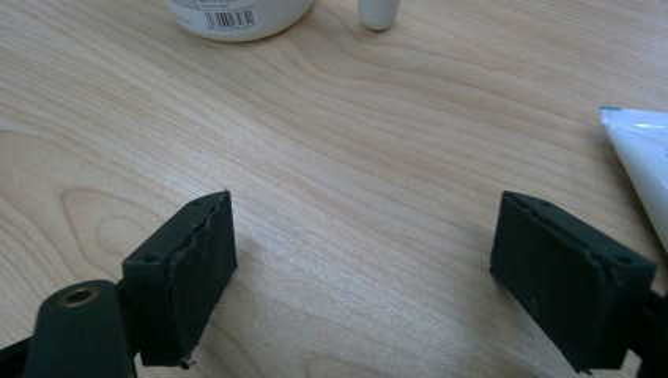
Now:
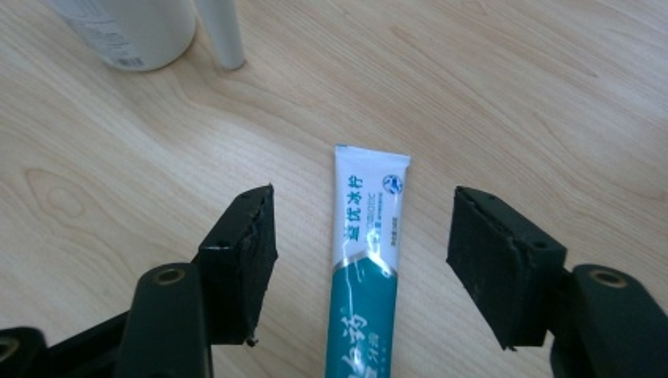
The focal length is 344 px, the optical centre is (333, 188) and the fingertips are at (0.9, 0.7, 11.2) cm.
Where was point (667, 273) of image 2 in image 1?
out of view
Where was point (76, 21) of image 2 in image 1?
out of view
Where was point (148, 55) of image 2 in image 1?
[261, 7]
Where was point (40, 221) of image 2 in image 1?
[77, 274]
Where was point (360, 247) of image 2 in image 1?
out of view
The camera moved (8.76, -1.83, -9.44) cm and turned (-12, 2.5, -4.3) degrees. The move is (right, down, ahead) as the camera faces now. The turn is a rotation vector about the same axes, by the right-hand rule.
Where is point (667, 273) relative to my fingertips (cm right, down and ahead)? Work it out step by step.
Same point in image 1: out of view, so can't triangulate
Depth by eye ≈ 20.7 cm
Right of the camera ≈ 20.3 cm
Down from the camera ≈ 5.1 cm
From the fingertips = (right, down, depth) - fingertips = (20.3, 5.1, 20.7) - (0.9, 0.7, 11.2) = (19.4, 4.4, 9.5) cm
Between the fingers? no
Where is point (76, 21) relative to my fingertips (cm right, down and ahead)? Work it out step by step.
Same point in image 1: out of view, so can't triangulate
Depth by eye ≈ 18.0 cm
Right of the camera ≈ -13.6 cm
Down from the camera ≈ -8.9 cm
From the fingertips = (right, down, depth) - fingertips = (-13.6, -8.9, 18.0) - (0.9, 0.7, 11.2) = (-14.5, -9.6, 6.8) cm
Between the fingers? no
